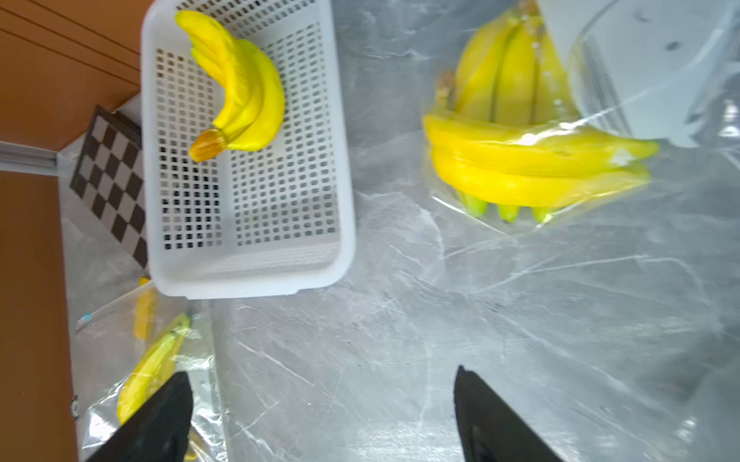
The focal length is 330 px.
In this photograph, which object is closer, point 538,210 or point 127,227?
point 538,210

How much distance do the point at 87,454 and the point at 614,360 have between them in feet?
2.696

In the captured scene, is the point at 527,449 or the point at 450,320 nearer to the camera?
the point at 527,449

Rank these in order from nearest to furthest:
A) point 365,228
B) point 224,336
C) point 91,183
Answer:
point 365,228 → point 224,336 → point 91,183

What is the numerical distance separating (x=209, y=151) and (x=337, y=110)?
6.82 inches

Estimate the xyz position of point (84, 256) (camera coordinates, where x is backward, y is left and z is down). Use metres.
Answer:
(-0.583, 0.567, 0.048)

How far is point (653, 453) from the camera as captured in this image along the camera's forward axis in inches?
12.17

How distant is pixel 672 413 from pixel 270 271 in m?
0.346

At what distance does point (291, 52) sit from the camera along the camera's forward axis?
0.420 meters

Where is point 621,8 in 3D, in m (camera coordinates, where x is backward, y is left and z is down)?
(-0.189, -0.133, -0.112)

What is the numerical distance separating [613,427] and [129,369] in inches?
25.46

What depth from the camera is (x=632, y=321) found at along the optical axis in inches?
12.26

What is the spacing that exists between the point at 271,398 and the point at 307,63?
413mm

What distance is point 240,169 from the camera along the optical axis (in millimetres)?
445

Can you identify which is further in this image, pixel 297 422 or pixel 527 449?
pixel 297 422

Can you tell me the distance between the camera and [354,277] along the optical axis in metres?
0.393

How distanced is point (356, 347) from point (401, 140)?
0.227 m

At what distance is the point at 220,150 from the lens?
36.7cm

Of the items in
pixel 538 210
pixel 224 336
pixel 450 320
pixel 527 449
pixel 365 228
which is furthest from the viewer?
pixel 224 336

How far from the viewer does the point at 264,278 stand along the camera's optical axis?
30.9cm

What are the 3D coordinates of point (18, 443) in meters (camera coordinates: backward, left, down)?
(-0.538, 0.635, 0.360)

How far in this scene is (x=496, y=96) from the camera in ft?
0.949

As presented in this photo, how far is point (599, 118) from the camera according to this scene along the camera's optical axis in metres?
0.214
